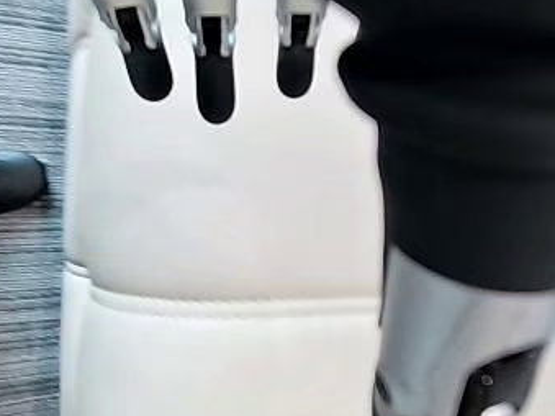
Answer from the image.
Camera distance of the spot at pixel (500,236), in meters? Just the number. 0.057
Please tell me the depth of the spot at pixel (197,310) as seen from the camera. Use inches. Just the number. 10.3
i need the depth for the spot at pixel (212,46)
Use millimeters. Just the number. 159
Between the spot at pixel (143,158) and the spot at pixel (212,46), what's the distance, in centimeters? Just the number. 12.2
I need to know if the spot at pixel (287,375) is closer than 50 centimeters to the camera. Yes
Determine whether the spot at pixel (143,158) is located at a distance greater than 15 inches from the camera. No
